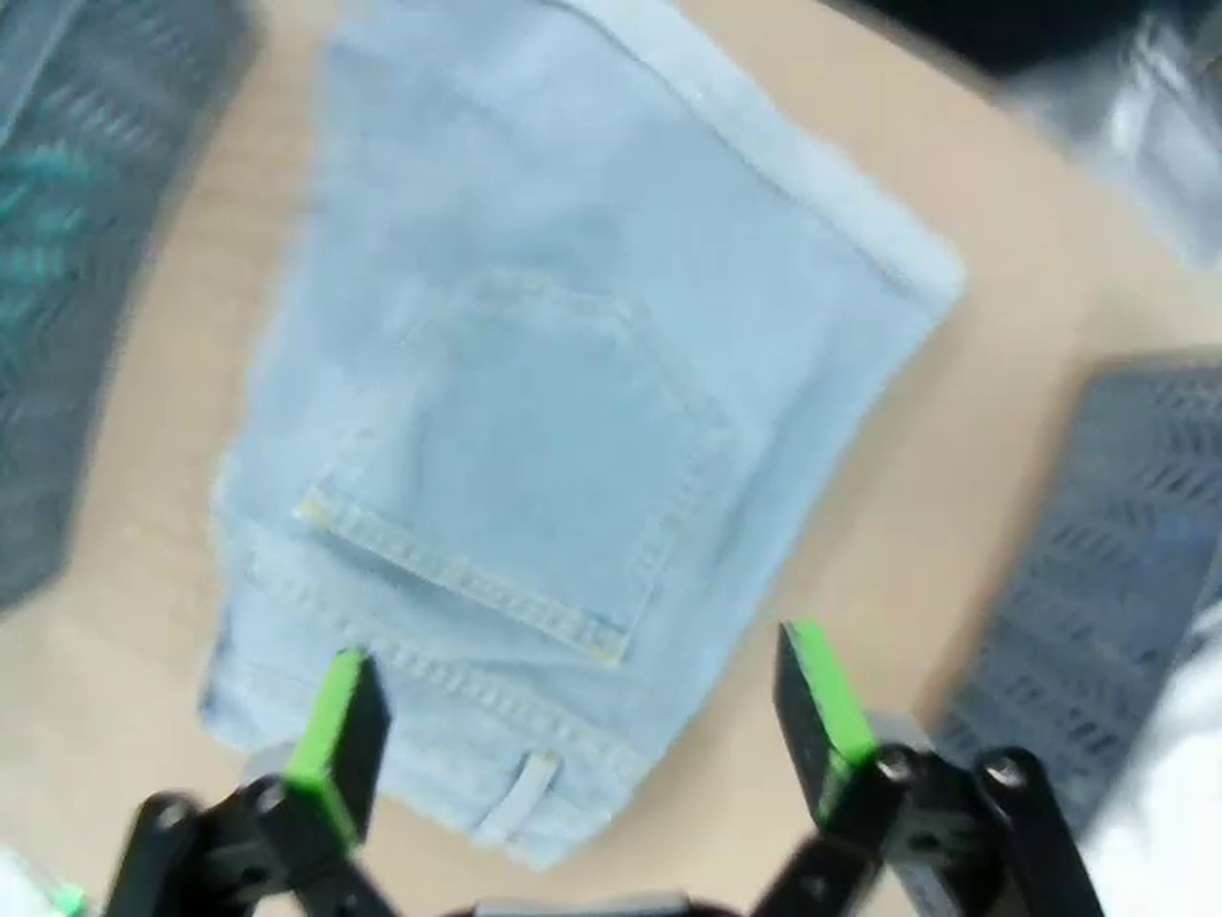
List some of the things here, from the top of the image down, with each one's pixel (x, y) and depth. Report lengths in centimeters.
gray plastic basket: [104, 104], 16.5 cm
folded light blue denim shorts: [573, 339], 25.0 cm
gray plastic basket: [1077, 650], 22.8 cm
black object: [995, 835], 7.8 cm

